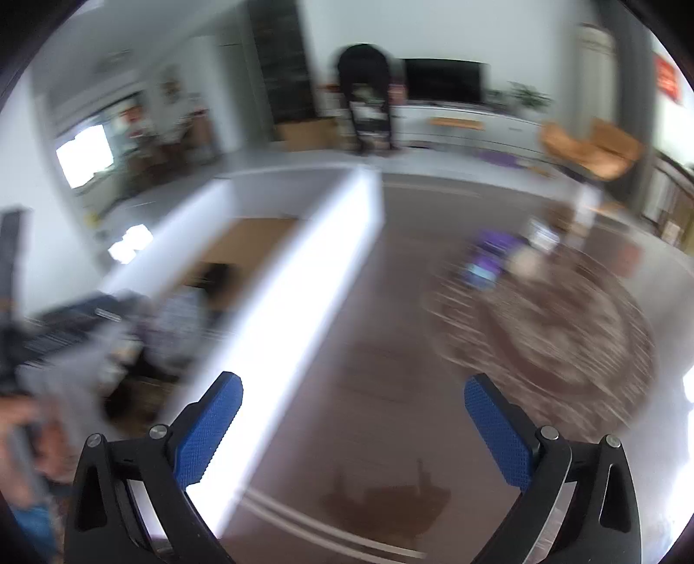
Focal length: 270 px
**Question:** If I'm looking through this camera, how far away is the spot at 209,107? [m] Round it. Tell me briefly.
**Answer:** From where the picture was taken, the spot at 209,107 is about 2.80 m away.

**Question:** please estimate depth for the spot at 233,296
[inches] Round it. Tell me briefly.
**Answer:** Seen from the camera, the spot at 233,296 lies at a depth of 13 in.

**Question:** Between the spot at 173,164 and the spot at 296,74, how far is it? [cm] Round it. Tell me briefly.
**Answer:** Straight-line distance, the spot at 296,74 to the spot at 173,164: 237 cm.

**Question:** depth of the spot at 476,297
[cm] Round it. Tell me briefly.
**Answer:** The range from the camera to the spot at 476,297 is 28 cm.

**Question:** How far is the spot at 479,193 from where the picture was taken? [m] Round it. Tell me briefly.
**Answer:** The spot at 479,193 is at a depth of 0.46 m.

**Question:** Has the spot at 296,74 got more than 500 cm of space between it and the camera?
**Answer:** no

